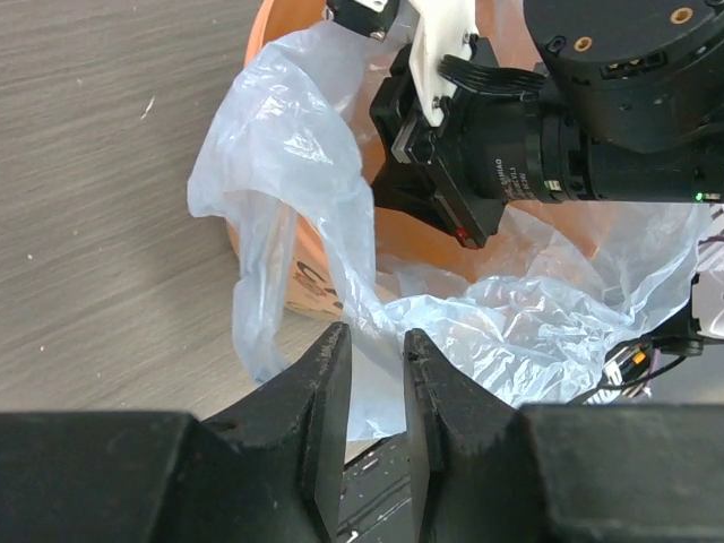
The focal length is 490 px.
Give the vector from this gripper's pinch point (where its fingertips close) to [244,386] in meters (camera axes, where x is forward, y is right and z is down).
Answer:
(0.291, -0.108, 0.084)

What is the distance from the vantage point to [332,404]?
99mm

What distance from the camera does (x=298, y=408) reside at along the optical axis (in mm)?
82

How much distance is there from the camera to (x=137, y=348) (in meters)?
0.41

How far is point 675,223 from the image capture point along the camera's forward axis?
269 millimetres

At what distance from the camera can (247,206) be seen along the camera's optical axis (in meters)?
0.18

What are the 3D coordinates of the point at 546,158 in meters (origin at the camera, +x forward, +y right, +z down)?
(0.195, 0.075, -0.046)

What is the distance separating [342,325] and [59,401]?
350 mm

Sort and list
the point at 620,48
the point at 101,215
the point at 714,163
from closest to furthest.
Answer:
the point at 620,48 < the point at 714,163 < the point at 101,215

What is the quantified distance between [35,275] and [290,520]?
41.5 cm

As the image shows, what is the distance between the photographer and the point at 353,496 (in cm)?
46.0

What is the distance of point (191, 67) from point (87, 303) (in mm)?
235

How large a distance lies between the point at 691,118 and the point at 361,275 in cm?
10.9

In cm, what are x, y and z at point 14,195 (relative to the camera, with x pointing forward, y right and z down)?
(39.7, -27.6, -6.1)

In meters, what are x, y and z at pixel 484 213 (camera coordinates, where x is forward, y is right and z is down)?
(0.241, 0.061, -0.029)

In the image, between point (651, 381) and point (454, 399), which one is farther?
point (651, 381)

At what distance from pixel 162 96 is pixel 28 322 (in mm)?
223

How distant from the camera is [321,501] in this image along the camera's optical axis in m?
0.08

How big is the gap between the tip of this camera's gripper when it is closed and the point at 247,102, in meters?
0.09

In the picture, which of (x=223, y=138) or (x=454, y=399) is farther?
(x=223, y=138)

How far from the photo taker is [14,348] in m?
0.38

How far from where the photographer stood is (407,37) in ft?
0.60

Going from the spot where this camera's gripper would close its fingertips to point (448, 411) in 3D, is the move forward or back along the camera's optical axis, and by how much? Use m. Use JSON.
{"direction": "back", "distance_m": 0.069}

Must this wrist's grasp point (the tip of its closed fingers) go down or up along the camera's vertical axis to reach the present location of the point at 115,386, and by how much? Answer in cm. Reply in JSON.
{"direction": "down", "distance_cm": 7.5}

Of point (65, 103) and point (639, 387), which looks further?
point (639, 387)

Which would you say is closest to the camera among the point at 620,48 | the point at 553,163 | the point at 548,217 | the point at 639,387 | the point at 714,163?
the point at 620,48

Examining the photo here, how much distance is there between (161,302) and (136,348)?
4.3cm
